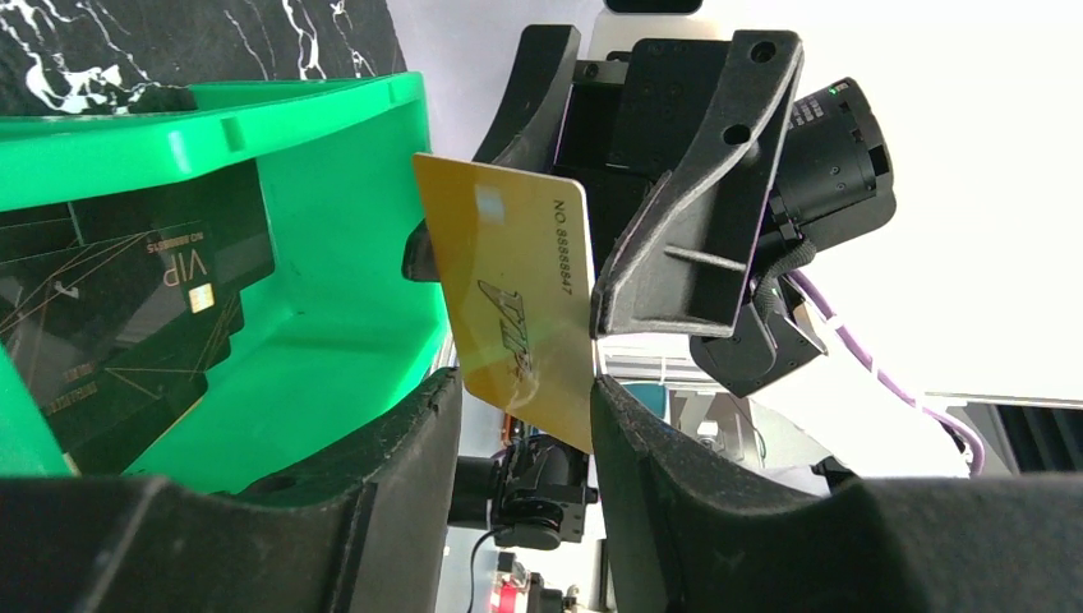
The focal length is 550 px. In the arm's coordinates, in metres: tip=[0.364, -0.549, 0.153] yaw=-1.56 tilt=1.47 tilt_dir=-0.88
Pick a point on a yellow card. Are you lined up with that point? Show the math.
Yellow card: at (506, 216)
Spot straight below the gripper: (522, 377)
Error right in the picture ≈ -0.006 m
Error up in the picture ≈ 0.043 m
Picture right, in the arm's axes = (cos(yaw), sin(yaw)) = (cos(-1.56), sin(-1.56)) = (0.011, -1.000)
Picture up, in the arm's axes = (-sin(yaw), cos(yaw)) = (1.000, 0.011)
Move = error right · picture right + error up · picture up = -0.006 · (0.011, -1.000) + 0.043 · (1.000, 0.011) = (0.043, 0.006) m
Goal = tip + move = (0.364, -0.549) + (0.043, 0.006) = (0.407, -0.543) m
Length of the move = √(0.043² + 0.006²) = 0.043 m
Lined up (within 0.02 m)? 0.043 ≥ 0.02, so no
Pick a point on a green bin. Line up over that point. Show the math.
Green bin: at (336, 341)
Spot straight below the gripper: (522, 377)
Error right in the picture ≈ 0.086 m (measured in the arm's xy plane; from this camera angle, the point appears left of the landing spot)
Error up in the picture ≈ -0.015 m (measured in the arm's xy plane; from this camera angle, the point appears above the landing spot)
Picture right, in the arm's axes = (cos(yaw), sin(yaw)) = (cos(-1.56), sin(-1.56)) = (0.011, -1.000)
Picture up, in the arm's axes = (-sin(yaw), cos(yaw)) = (1.000, 0.011)
Move = error right · picture right + error up · picture up = 0.086 · (0.011, -1.000) + (-0.015) · (1.000, 0.011) = (-0.014, -0.086) m
Goal = tip + move = (0.364, -0.549) + (-0.014, -0.086) = (0.350, -0.635) m
Length of the move = √((-0.014)² + (-0.086)²) = 0.087 m
Already lined up (within 0.02 m)? 0.087 ≥ 0.02, so no
